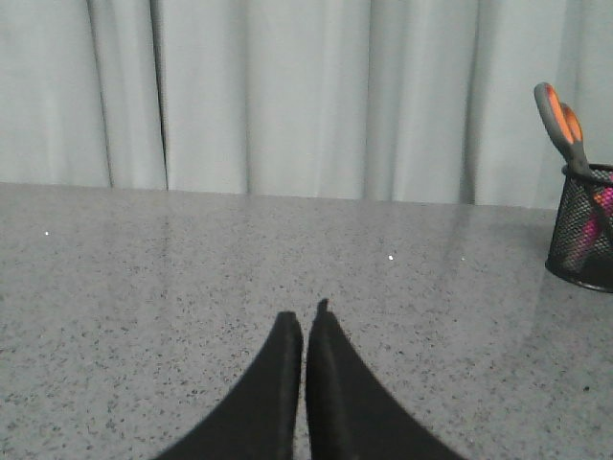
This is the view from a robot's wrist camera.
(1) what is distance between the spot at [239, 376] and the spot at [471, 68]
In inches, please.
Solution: 20.3
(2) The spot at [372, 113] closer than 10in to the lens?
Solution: No.
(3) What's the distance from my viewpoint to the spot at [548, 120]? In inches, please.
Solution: 16.7
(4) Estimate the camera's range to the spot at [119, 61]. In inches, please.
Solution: 22.5
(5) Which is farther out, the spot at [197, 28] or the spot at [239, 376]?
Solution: spot at [197, 28]
